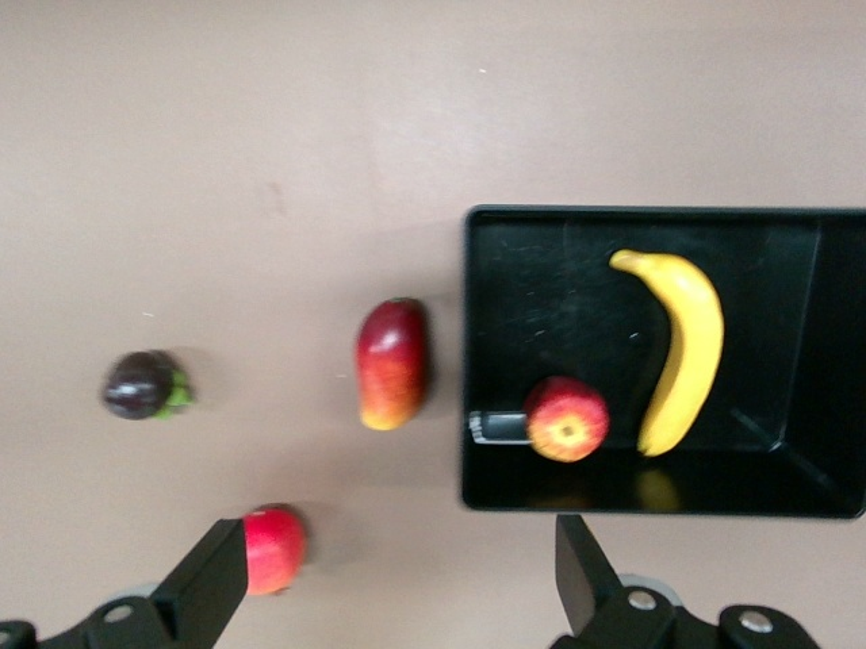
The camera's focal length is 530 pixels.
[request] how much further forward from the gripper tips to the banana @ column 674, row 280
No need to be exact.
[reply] 11 inches
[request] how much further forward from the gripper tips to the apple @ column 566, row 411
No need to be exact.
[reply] 11 inches
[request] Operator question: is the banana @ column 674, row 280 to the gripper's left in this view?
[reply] no
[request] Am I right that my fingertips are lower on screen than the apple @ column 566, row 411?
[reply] yes
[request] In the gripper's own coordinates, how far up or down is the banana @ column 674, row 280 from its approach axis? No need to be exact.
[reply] up by 3 inches
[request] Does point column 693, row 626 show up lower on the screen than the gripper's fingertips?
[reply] yes
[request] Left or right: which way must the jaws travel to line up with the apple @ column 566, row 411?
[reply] right
